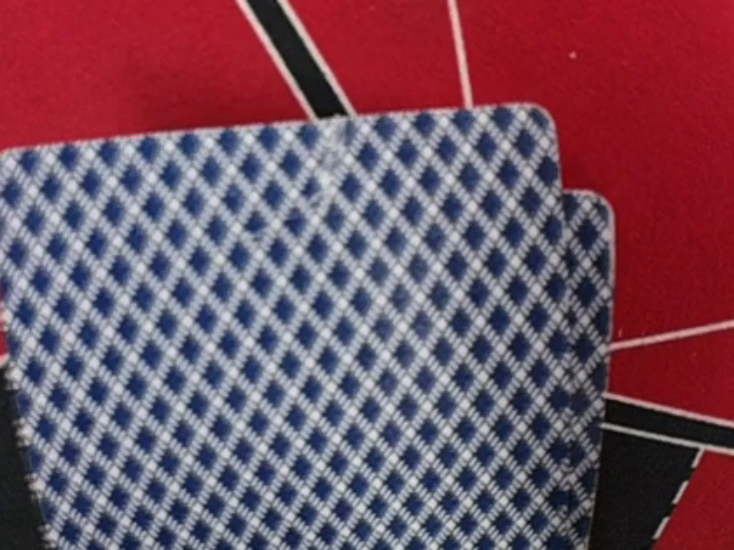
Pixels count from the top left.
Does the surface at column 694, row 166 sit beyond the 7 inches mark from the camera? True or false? False
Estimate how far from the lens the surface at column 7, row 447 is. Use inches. 3.3 inches
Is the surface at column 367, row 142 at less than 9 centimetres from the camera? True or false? True
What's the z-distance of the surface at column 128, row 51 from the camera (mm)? 78 millimetres
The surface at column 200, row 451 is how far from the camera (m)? 0.057 metres
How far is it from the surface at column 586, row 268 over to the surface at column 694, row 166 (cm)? 4.2 centimetres
